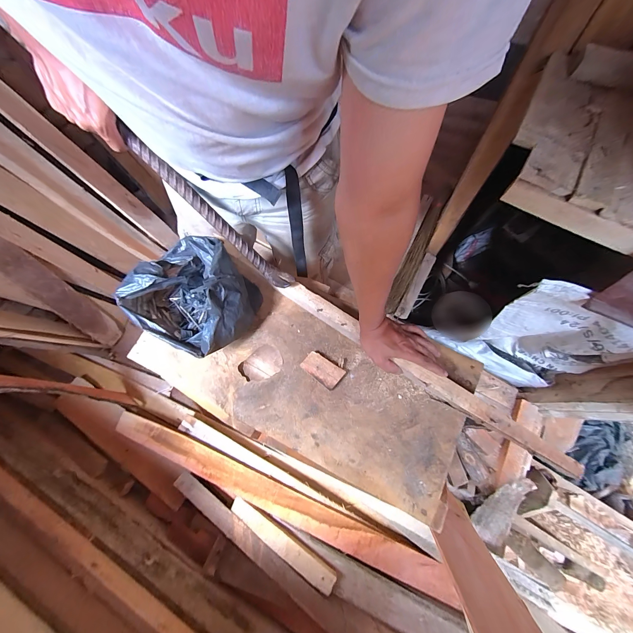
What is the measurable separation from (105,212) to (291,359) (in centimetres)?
102.6

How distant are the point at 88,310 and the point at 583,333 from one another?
1649 mm

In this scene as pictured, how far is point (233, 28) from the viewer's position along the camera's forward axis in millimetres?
148

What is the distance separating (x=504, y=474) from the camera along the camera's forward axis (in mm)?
908

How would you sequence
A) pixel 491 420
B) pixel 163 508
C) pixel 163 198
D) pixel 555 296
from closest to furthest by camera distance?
pixel 491 420 < pixel 555 296 < pixel 163 508 < pixel 163 198

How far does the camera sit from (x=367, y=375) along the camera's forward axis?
1.677ft

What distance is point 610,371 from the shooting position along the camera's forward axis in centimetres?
72.6

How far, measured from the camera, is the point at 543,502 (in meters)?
0.933

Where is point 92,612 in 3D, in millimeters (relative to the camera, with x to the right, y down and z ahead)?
(-468, 620, 563)

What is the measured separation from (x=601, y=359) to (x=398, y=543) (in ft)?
2.523

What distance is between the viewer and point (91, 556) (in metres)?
0.676

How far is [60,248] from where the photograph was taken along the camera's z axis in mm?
944

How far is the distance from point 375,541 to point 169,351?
829mm

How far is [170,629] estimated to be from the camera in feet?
2.054

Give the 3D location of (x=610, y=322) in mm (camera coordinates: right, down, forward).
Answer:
(683, 15, 625)

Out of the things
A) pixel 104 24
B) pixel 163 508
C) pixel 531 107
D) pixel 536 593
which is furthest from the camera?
pixel 163 508

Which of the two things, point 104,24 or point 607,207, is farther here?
point 607,207

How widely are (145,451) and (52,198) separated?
0.937 metres

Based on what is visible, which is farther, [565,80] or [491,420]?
[565,80]

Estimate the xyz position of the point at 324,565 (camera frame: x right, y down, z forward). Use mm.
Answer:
(24, 727, 784)

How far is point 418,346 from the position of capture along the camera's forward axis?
467 mm

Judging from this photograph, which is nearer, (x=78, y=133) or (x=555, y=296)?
(x=555, y=296)

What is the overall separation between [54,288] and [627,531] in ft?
7.385
